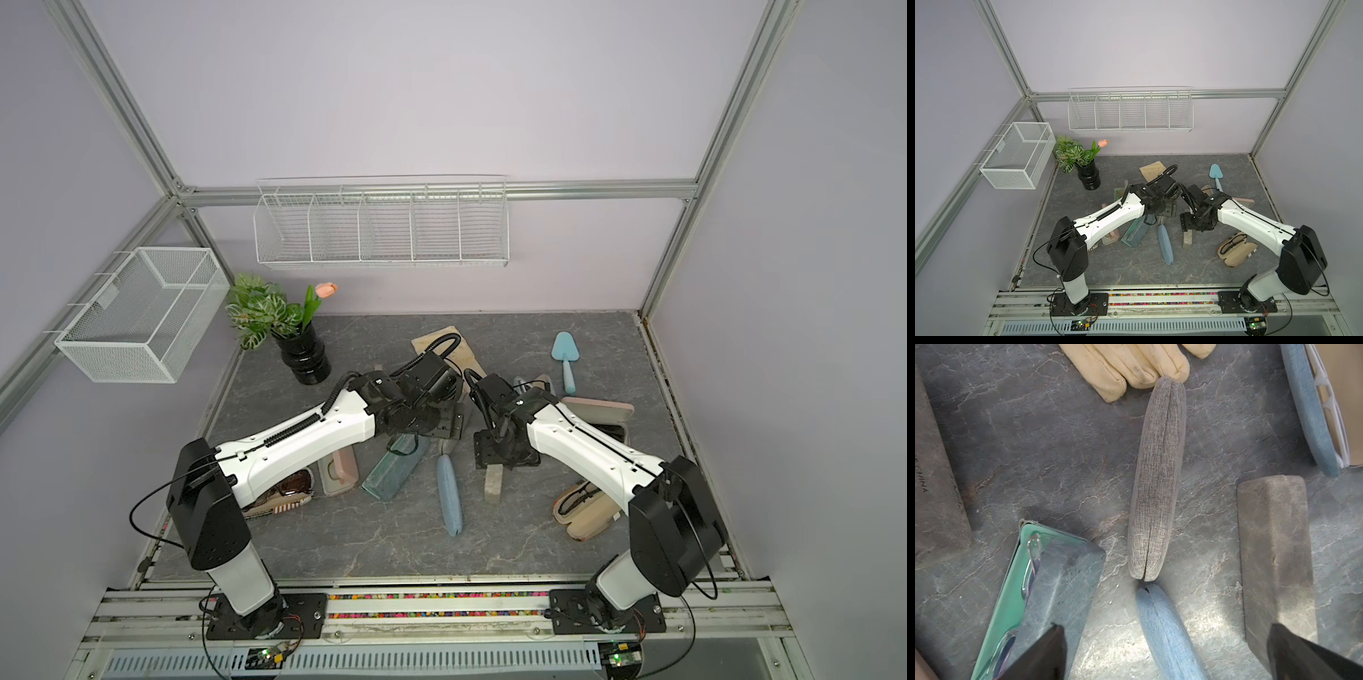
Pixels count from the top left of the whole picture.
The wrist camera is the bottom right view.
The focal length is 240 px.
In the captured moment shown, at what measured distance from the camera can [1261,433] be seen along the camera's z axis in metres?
0.24

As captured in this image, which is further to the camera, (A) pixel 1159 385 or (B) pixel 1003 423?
(B) pixel 1003 423

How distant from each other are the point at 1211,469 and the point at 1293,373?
10.7 centimetres

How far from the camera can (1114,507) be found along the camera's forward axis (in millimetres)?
240

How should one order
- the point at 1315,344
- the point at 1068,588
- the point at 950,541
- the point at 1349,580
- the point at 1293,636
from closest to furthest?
1. the point at 1293,636
2. the point at 1068,588
3. the point at 950,541
4. the point at 1315,344
5. the point at 1349,580

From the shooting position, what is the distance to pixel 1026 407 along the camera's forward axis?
0.23 m

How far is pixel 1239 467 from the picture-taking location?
0.801ft

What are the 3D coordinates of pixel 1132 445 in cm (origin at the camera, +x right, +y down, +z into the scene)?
(-0.5, -6.3, 24.0)

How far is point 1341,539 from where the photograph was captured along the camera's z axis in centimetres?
25.0

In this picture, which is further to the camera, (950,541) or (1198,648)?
(1198,648)

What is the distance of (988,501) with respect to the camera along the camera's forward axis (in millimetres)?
236

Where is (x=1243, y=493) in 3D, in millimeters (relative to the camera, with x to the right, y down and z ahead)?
(102, -16, 226)

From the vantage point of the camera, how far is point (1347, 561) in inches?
9.86

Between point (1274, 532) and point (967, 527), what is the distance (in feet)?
0.81

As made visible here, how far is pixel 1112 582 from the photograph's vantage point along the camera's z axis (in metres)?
0.24

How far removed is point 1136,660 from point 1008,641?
0.12 metres

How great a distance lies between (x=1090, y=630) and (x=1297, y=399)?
0.931ft
